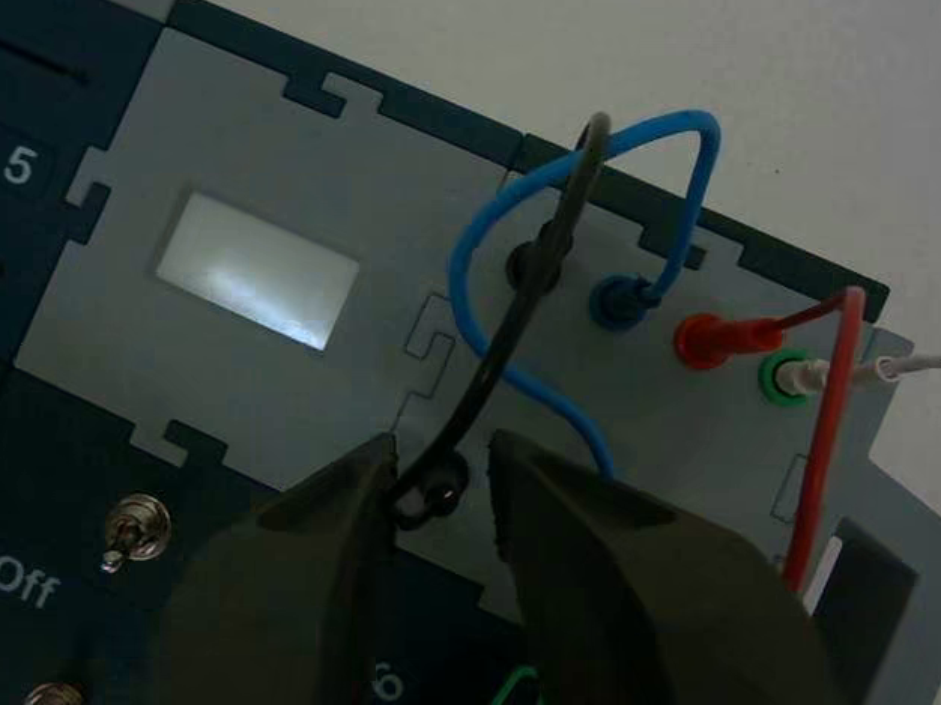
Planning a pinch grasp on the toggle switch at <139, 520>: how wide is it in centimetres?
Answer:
1.6 centimeters.
